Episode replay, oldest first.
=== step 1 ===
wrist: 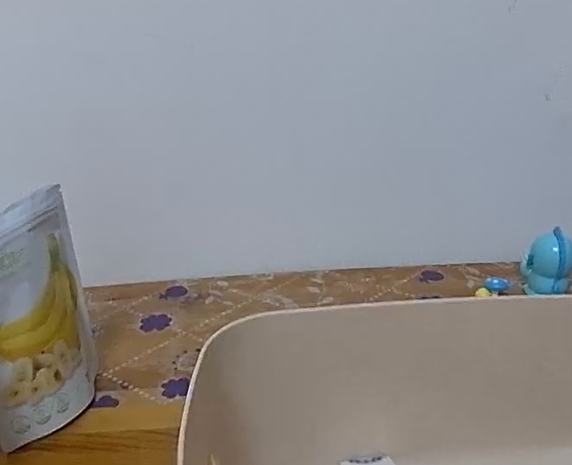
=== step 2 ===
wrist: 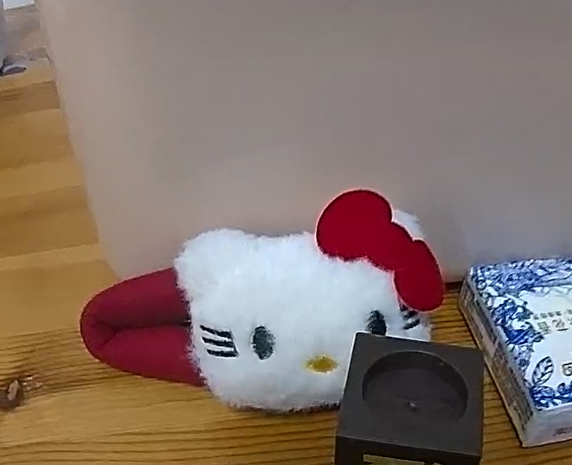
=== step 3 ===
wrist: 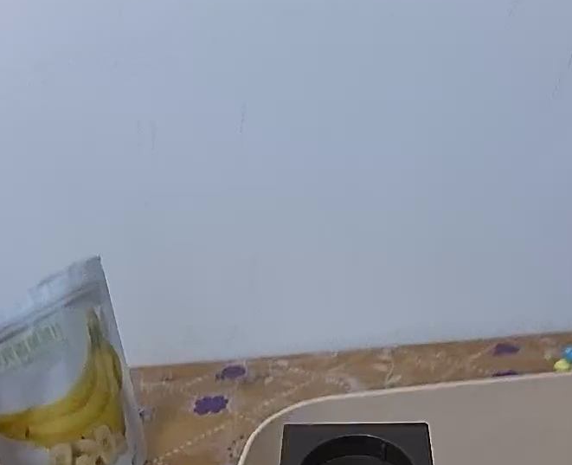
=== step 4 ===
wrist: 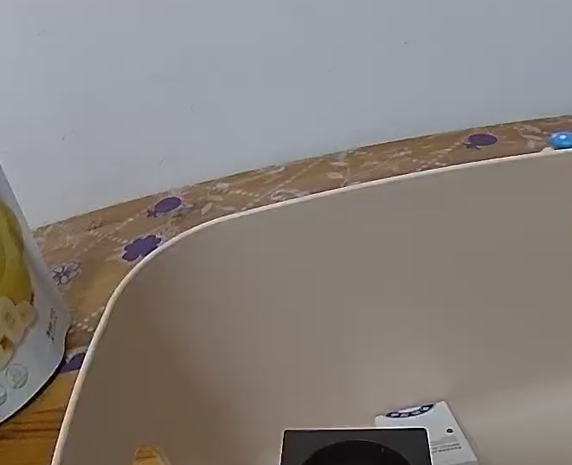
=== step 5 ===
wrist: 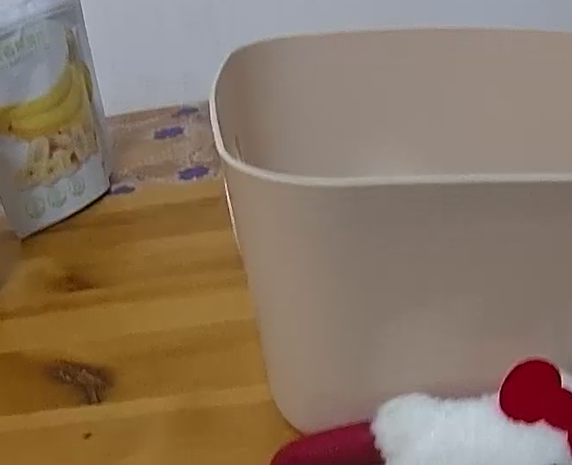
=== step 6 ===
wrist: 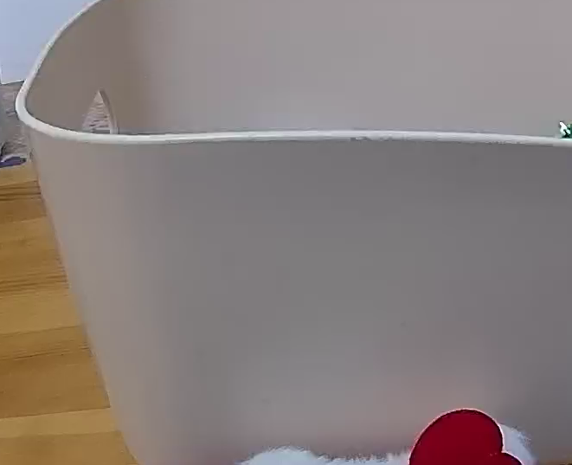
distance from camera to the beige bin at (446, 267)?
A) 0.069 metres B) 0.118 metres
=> B
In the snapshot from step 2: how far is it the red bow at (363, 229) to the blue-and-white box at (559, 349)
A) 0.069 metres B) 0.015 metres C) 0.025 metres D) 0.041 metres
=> A
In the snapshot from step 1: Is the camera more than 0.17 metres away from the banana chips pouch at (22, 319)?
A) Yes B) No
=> A
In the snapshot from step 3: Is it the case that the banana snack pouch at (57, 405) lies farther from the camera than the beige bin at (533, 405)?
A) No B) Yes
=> B
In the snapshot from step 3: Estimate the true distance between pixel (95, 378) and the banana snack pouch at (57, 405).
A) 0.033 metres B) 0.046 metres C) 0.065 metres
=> A
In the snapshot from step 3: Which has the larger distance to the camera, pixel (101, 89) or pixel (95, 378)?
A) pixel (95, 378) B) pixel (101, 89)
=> B
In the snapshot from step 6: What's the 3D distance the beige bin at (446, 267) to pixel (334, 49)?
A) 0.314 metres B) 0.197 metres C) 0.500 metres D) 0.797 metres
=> B
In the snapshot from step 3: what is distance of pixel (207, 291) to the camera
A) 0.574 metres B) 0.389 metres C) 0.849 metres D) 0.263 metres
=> A
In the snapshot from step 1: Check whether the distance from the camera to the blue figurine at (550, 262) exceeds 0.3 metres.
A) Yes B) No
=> A
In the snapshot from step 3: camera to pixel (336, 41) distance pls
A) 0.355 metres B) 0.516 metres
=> B
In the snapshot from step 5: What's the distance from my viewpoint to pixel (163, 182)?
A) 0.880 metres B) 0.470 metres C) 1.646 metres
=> B
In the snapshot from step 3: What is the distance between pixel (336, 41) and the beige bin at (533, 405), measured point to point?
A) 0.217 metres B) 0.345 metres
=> B
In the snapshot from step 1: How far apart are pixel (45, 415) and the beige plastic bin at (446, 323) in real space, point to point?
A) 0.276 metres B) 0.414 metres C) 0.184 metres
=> A
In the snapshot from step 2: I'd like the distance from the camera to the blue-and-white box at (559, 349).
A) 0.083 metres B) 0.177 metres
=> B
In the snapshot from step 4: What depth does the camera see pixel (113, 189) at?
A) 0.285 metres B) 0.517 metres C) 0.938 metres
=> B
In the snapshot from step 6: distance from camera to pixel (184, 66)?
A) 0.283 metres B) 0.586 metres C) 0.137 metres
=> A
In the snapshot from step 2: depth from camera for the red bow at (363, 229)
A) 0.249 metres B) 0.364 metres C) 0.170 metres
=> C
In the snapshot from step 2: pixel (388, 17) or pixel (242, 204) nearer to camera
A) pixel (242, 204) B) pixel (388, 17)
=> B
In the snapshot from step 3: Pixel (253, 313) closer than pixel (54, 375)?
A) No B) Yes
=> A
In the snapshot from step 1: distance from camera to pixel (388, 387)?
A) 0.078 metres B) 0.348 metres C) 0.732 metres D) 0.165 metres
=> B
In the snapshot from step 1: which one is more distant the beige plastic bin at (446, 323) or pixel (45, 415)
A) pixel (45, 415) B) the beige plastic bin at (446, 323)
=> A
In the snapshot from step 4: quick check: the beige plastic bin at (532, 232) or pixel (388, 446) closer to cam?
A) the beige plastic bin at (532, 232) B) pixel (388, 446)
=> B
